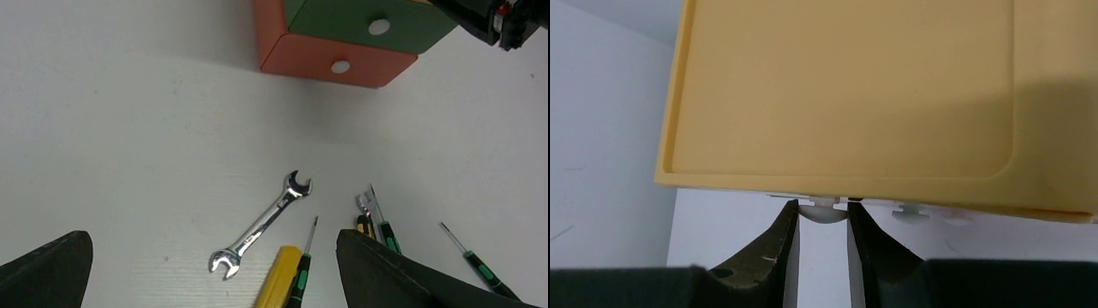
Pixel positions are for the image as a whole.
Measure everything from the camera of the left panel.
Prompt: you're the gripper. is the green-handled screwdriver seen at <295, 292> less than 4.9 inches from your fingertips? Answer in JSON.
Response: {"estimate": false}

